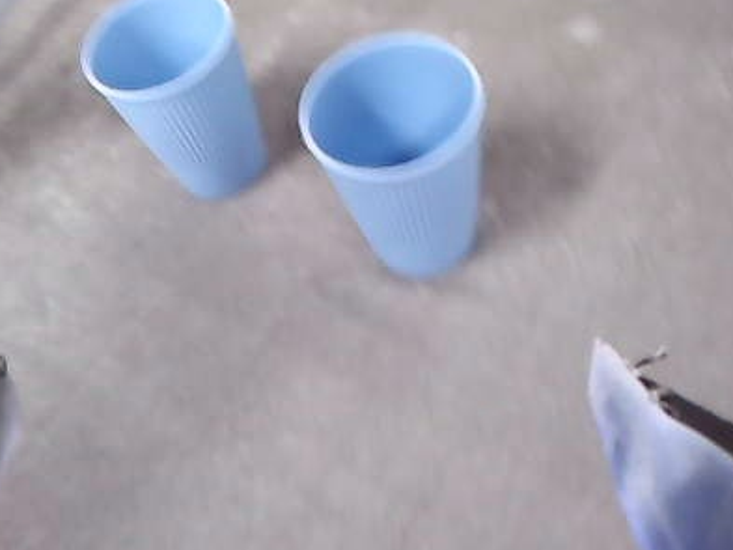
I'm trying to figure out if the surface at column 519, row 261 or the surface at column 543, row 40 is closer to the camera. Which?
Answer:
surface at column 519, row 261
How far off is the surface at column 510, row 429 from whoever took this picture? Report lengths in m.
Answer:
0.401
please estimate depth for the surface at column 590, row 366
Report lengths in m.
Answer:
0.408
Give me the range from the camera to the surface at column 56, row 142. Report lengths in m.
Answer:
0.559
